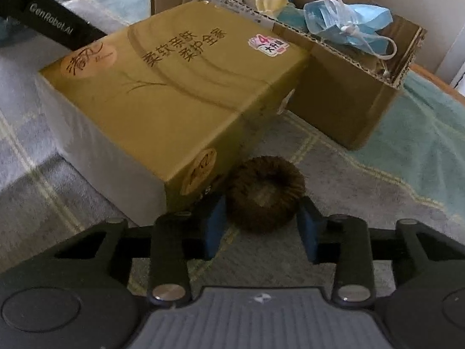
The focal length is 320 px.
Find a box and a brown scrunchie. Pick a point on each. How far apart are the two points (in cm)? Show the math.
Box: at (344, 92), depth: about 19.7 cm
Brown scrunchie: at (273, 173), depth: about 15.0 cm
Difference across the image: about 6.5 cm
Depth difference = 19.7 - 15.0 = 4.7 cm
Distance = sqrt(difference across the image^2 + depth difference^2) = sqrt(6.5^2 + 4.7^2) = 8.0 cm
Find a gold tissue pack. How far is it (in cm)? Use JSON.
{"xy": [171, 92], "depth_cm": 13.4}
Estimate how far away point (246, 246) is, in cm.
15.4
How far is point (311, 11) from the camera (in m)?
0.269
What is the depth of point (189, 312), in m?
0.051
